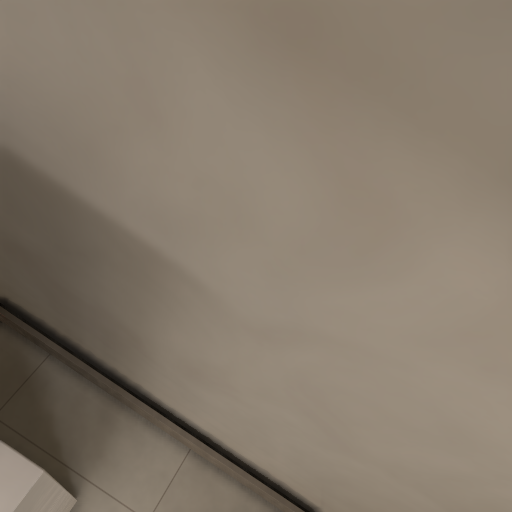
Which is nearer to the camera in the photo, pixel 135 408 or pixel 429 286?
pixel 429 286

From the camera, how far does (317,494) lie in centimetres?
139.8

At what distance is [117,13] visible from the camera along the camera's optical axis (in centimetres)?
46.4

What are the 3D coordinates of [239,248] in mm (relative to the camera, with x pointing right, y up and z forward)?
(-24, 11, 658)

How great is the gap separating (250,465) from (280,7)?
1496 mm

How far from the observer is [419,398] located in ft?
2.337

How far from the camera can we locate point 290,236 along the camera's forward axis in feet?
1.913

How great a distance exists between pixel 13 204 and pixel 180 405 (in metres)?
0.811

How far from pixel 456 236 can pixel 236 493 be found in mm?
1420

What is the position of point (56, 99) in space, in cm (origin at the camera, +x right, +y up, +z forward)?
(-27.5, 21.5, 61.6)

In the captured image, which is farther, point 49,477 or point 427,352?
point 427,352

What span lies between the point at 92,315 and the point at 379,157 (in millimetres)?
993

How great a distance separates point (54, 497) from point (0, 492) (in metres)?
0.299

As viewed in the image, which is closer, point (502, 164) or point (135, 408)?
point (502, 164)

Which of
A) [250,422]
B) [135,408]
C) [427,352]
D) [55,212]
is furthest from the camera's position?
[135,408]

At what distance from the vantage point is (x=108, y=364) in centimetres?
150.1

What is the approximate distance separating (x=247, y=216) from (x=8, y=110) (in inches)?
16.60

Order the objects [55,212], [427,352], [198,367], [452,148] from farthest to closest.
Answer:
[198,367]
[55,212]
[427,352]
[452,148]

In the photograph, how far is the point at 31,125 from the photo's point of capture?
69.2cm

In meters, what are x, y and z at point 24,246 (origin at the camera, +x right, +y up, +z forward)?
(-0.562, 0.023, 1.086)

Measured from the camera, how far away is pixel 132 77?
0.518 metres

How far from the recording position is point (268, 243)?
24.25 inches

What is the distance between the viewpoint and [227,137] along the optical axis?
0.513 m
